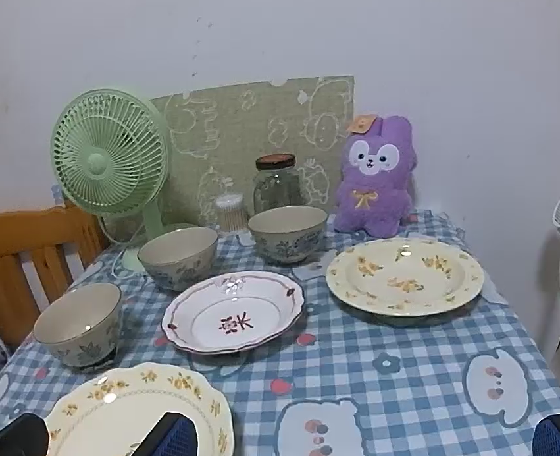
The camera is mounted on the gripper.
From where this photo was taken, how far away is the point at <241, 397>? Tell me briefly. From where the picture was taken, the point at <241, 397> is about 36.4 centimeters away.
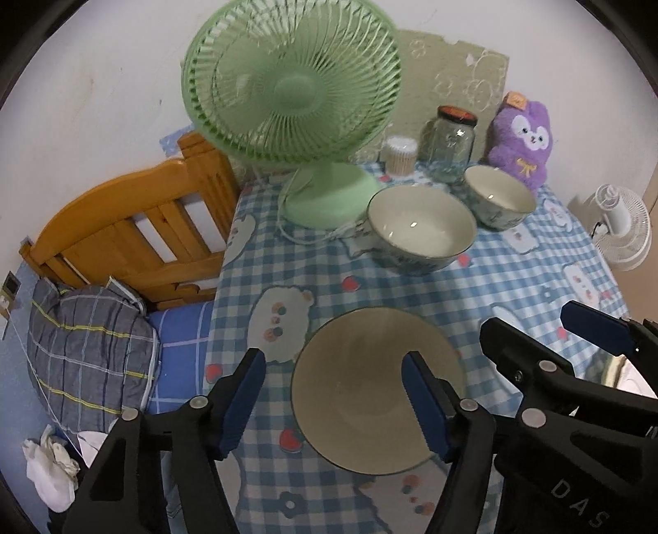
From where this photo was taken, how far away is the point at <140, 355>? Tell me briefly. From where the picture was taken, the point at <140, 355> is about 52.4 centimeters away.
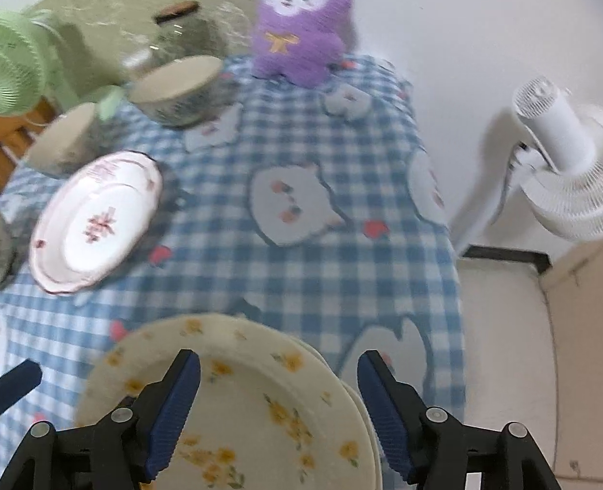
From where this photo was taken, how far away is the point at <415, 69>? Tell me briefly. From where the picture was taken, the point at <415, 69> is about 45.6 centimeters away.
